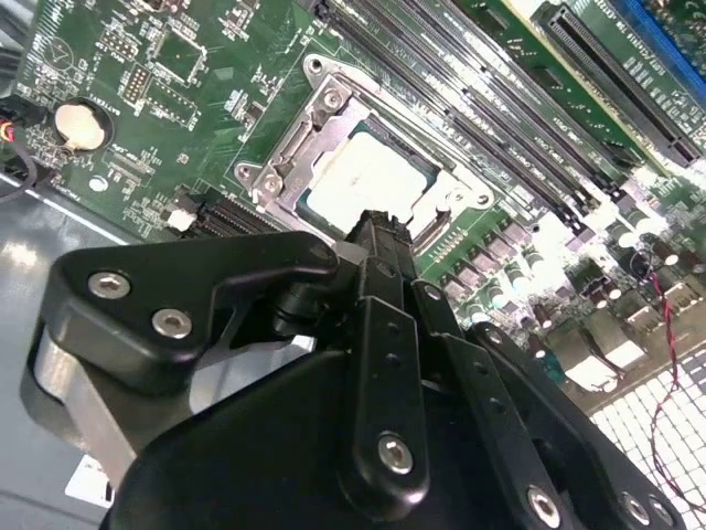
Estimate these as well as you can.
What's the camera's distance to the spot at <18, 159>, in cm? A rough figure will do.
=> 19 cm
What's the camera's distance to the spot at <177, 383>, in cm? A rough figure will do.
=> 7 cm
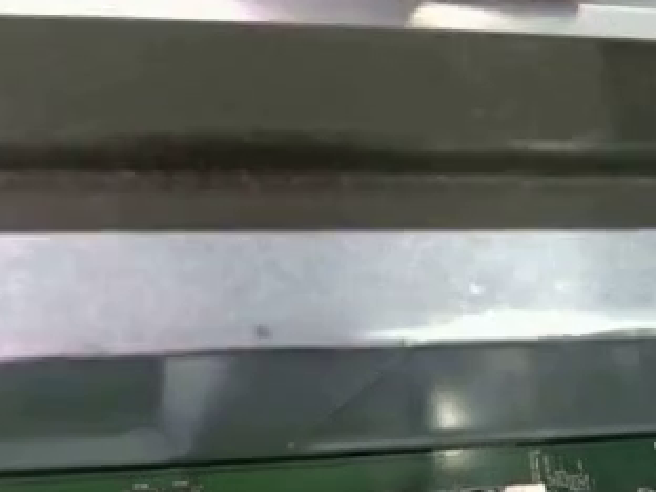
What's the camera's distance to the spot at <135, 257>, in cm? A rough figure will do.
=> 4 cm
What's the camera's distance to the spot at <156, 112>, in cm? A rough figure will do.
=> 4 cm
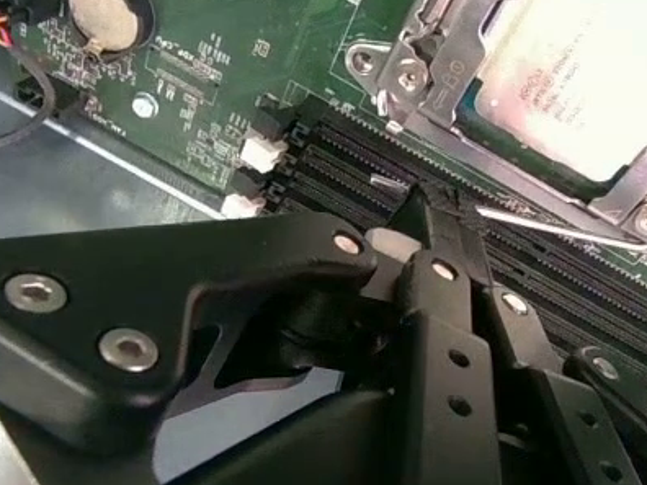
What's the camera's distance to the spot at <392, 342>, in cm? A rough figure will do.
=> 10 cm
What's the camera's distance to the spot at <332, 142>, in cm? A rough figure will do.
=> 18 cm
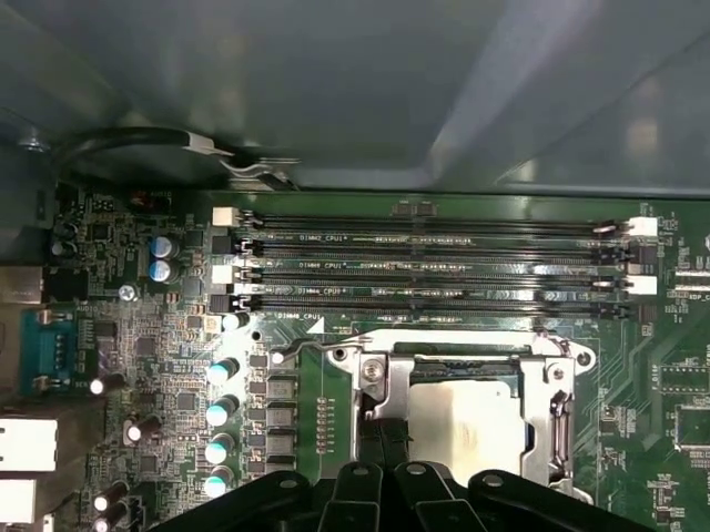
What's the camera's distance to the spot at <653, 507>, in cm? A rough figure will do.
=> 17 cm
What's the camera's distance to the spot at <675, 67>, in cm? A rough figure will do.
=> 7 cm
